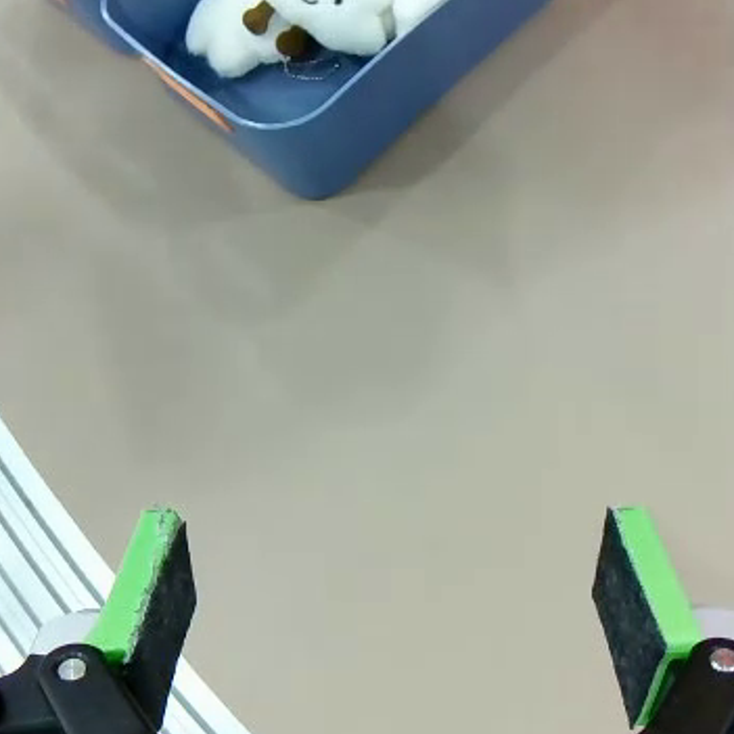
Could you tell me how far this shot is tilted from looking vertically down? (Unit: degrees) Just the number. 18
